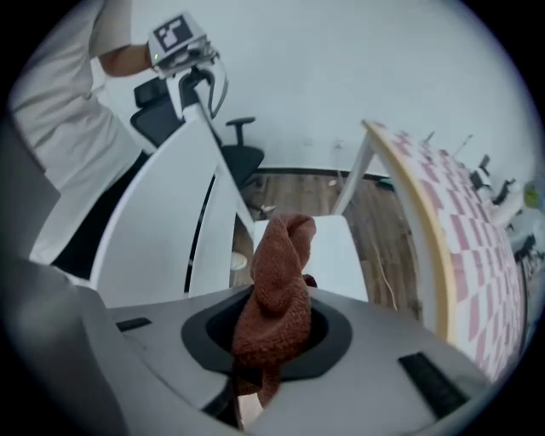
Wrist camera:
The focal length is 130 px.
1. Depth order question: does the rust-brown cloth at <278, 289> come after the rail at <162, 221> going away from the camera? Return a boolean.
false
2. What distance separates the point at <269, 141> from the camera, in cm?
I'd say 104.9 centimetres.
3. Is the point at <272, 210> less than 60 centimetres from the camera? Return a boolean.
false
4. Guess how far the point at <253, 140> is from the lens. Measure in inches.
41.2 inches.
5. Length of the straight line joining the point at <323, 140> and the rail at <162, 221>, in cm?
My estimate is 120.3 centimetres.
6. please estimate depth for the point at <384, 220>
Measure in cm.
The point at <384, 220> sits about 94.9 centimetres away.
